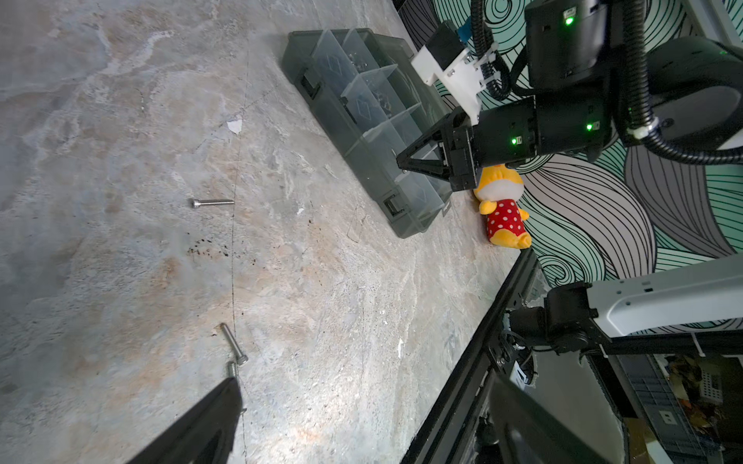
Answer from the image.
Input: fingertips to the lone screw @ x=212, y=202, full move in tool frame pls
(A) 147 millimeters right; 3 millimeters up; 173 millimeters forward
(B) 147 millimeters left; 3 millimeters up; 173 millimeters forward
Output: (B) 147 millimeters left; 3 millimeters up; 173 millimeters forward
